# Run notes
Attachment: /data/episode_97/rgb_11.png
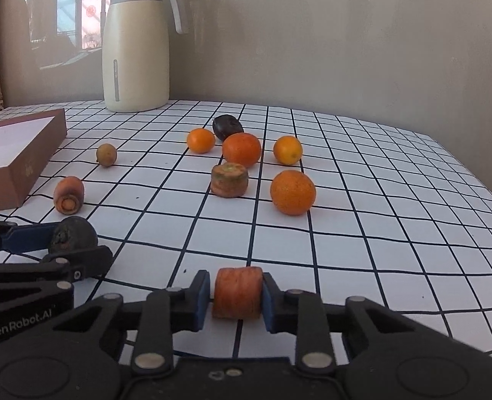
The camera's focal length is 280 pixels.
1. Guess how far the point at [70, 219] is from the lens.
0.170 meters
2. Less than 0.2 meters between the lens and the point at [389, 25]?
no
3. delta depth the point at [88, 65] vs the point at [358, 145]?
0.150 meters
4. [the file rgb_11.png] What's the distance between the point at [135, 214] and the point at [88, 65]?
0.566 meters
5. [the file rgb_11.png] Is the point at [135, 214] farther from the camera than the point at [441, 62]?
no
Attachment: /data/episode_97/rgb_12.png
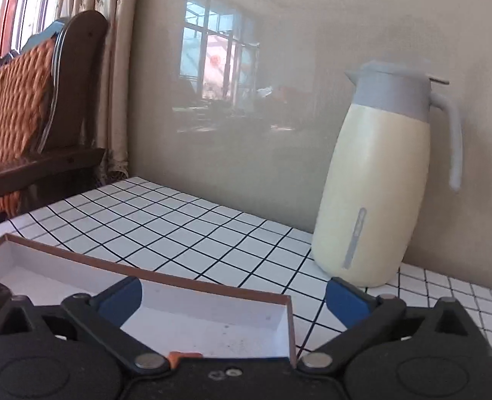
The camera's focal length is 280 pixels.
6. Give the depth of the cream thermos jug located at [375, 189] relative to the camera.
0.295 meters
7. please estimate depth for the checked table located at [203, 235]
0.414 meters
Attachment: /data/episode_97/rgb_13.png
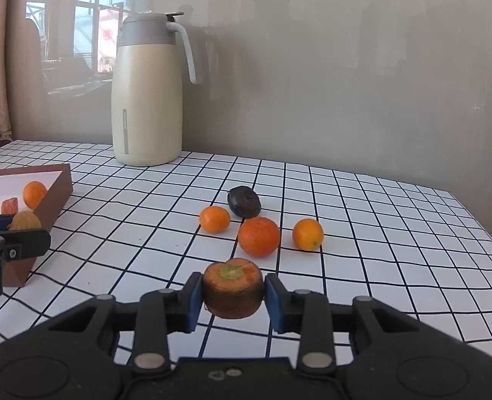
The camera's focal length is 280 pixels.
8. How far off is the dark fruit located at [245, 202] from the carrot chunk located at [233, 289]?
0.220 meters
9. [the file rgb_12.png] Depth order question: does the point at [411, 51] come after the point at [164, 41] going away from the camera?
no
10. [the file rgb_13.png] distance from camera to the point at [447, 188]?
0.535 meters
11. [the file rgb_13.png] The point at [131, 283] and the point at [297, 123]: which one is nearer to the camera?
the point at [131, 283]
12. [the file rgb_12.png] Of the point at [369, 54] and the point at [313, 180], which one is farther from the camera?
the point at [313, 180]
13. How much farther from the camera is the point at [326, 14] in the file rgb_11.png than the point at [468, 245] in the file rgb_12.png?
0.112 meters
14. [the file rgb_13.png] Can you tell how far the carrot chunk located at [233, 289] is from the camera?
0.128 meters
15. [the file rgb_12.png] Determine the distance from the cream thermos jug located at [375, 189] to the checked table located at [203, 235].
0.246 meters
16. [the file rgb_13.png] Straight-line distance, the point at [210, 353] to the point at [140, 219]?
0.204 meters
